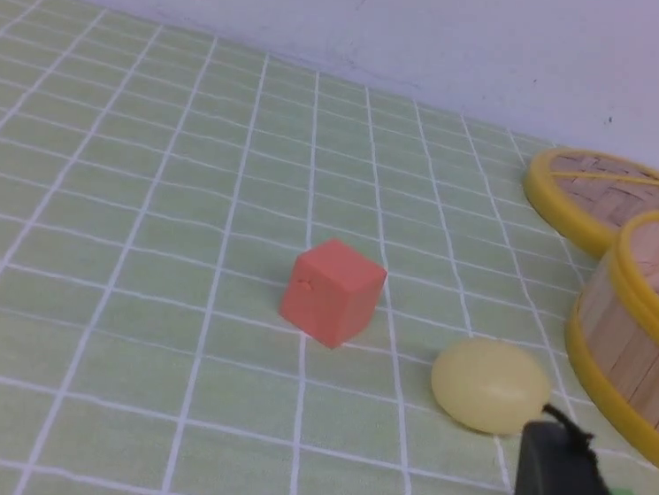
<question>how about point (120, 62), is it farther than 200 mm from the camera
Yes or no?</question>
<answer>yes</answer>
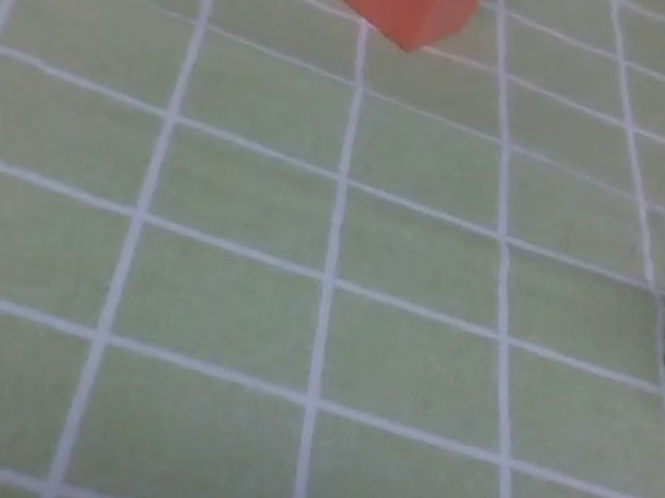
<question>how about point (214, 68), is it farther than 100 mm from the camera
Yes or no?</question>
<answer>yes</answer>
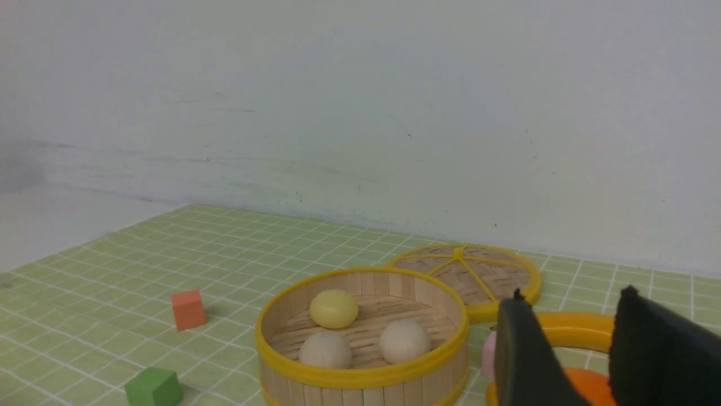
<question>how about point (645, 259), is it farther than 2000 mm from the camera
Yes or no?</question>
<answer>no</answer>
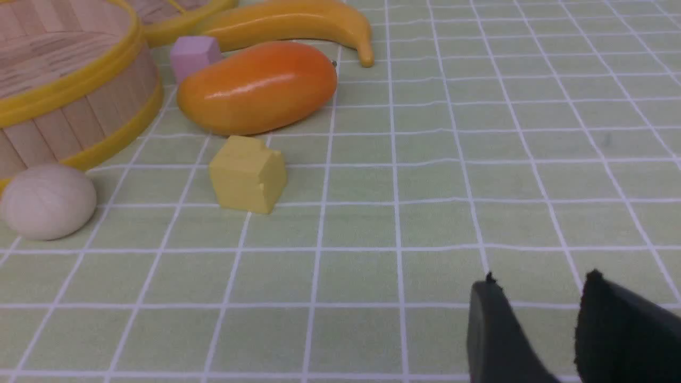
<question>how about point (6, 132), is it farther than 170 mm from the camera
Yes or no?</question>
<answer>yes</answer>
